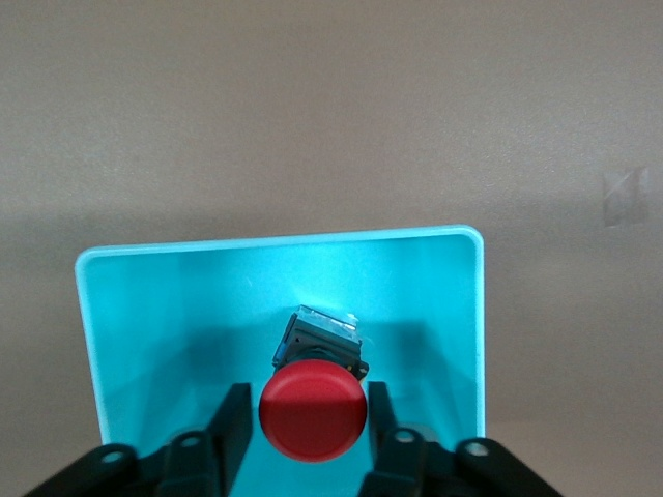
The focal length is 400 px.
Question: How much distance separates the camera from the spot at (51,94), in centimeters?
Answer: approx. 20.0cm

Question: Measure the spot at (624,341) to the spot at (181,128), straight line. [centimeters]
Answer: approx. 26.8cm

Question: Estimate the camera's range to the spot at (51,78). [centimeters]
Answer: approx. 19.8cm

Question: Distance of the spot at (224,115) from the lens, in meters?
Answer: approx. 0.203m

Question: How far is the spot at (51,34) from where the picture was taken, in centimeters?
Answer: approx. 19.5cm

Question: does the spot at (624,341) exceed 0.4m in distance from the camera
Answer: no

